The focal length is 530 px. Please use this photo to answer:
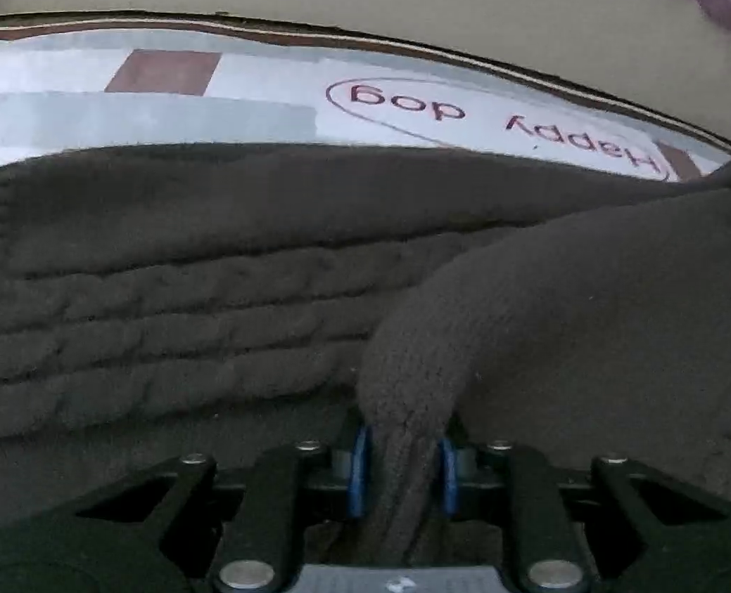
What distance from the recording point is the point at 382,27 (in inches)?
16.92

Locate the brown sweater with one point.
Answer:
(167, 302)

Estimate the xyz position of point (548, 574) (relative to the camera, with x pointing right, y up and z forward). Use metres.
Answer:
(0.024, -0.036, 0.059)

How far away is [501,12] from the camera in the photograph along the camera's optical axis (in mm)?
419

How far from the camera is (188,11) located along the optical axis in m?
0.398

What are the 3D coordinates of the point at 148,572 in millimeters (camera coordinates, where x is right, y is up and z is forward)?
(-30, -37, 60)

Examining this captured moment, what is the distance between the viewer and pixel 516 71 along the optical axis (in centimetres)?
47.3

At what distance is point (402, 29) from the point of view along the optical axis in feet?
1.416

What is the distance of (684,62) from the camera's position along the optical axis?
0.443 metres

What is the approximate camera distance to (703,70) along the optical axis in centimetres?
44.8

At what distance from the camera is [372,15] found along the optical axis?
420 millimetres

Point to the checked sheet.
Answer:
(61, 112)

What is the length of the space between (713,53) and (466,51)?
27.6cm
